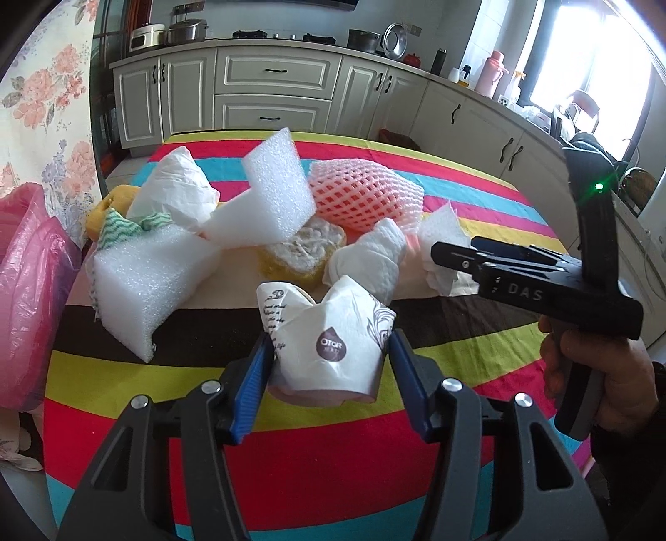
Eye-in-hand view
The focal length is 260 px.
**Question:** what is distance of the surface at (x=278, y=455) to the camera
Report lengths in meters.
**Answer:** 0.121

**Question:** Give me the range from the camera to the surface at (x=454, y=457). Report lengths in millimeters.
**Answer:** 46

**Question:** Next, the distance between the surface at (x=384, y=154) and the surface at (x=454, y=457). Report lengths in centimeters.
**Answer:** 45.2

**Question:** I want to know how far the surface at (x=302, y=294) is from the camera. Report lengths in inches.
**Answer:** 5.1

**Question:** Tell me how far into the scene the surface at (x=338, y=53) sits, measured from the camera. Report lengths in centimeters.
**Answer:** 109.1

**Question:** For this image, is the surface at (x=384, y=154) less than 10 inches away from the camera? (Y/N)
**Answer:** N

